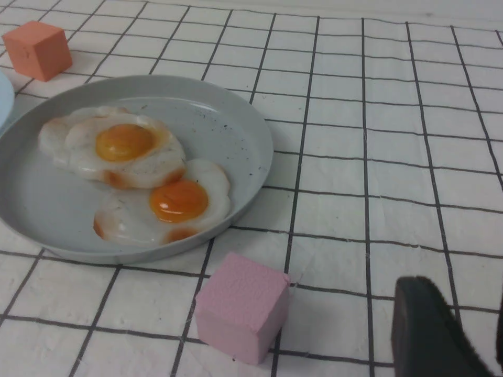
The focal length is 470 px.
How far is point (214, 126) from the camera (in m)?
0.374
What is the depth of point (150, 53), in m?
0.457
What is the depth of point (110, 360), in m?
0.236
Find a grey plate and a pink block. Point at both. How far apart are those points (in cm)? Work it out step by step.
Grey plate: pixel (240, 131), depth ≈ 36.8 cm
Pink block: pixel (243, 306), depth ≈ 22.1 cm
Difference across the image ≈ 10.3 cm
Depth difference = 36.8 - 22.1 = 14.7 cm
Total distance = √(difference across the image² + depth difference²) = √(10.3² + 14.7²) = 17.9 cm
